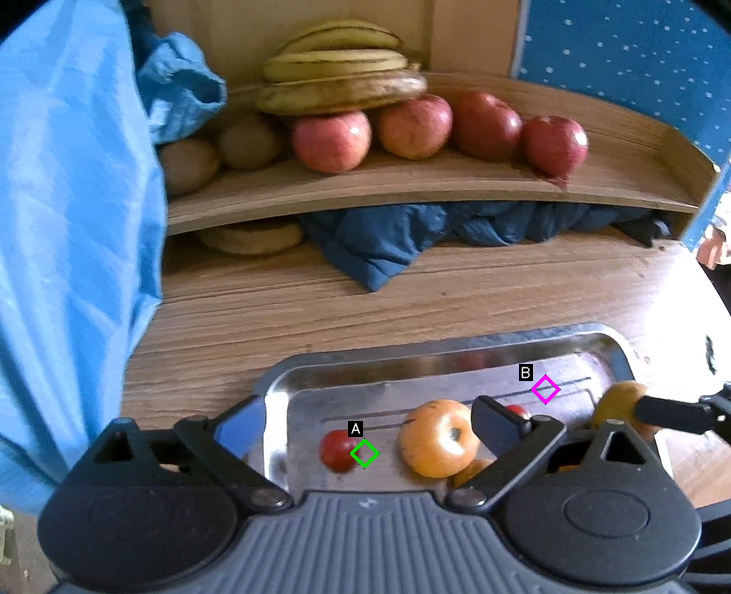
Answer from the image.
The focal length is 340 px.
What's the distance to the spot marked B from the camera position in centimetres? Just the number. 22.4
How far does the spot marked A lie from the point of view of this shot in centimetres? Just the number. 20.3
